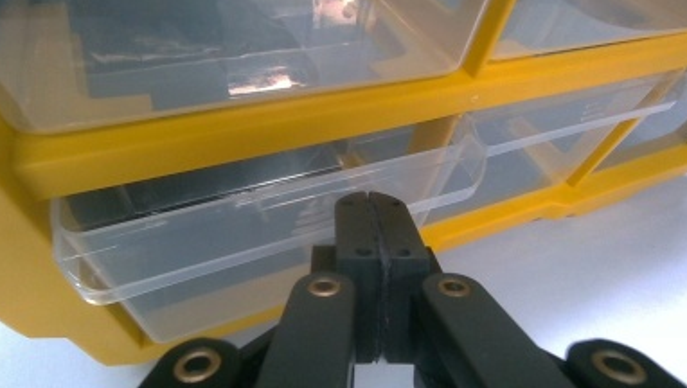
Prompt: which of pixel [619, 221] and pixel [87, 363] does the camera see from farther away
Response: Pixel [619, 221].

Prompt: Give me the depth of pixel [454, 365]. (in mm)
Response: About 61 millimeters.

Prompt: Give the 3D distance separating pixel [412, 352] and pixel [87, 363]. (in mm)
Response: About 153 millimeters.

Prompt: Work out whether pixel [686, 261] or pixel [412, 352] is the more distant one.
Response: Pixel [686, 261].

Prompt: What's the distance from my viewpoint to pixel [274, 128] (mm)?
Response: About 99 millimeters.

Prompt: How far away from the viewer does pixel [133, 293] sit (mm)?
Response: About 86 millimeters.

Prompt: distance from pixel [274, 128] to pixel [619, 221] (mm)?
Response: About 254 millimeters.

